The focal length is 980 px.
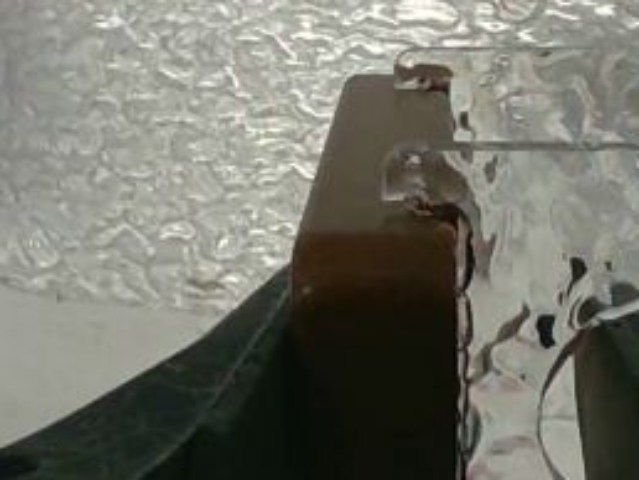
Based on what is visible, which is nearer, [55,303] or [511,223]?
[511,223]

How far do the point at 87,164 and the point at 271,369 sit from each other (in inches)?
8.79

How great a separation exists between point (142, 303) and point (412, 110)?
0.569 ft

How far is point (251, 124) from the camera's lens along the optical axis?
294mm

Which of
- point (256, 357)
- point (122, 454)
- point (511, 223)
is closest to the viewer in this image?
point (122, 454)

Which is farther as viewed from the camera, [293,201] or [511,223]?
[293,201]

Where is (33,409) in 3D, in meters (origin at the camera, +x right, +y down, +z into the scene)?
(-0.094, 0.056, 0.347)

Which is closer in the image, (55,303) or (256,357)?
(256,357)

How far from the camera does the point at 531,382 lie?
144 mm

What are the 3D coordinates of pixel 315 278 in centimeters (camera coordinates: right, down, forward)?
(0.0, 0.4, 11.8)

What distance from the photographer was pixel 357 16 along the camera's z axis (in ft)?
0.90

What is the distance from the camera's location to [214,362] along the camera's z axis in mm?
105

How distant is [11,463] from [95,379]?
26.2cm

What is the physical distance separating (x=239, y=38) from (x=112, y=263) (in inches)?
3.33

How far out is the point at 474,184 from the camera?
0.448 ft

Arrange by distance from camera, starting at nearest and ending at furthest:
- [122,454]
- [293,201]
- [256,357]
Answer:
[122,454]
[256,357]
[293,201]

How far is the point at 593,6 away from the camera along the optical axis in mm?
251

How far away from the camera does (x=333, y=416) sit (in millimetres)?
121

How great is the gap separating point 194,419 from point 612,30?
0.649ft

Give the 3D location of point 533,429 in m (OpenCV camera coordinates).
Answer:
(0.032, 0.029, 0.146)

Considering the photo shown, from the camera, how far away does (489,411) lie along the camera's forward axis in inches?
5.70

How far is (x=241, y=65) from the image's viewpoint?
0.29 m

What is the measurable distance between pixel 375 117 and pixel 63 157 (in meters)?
0.17
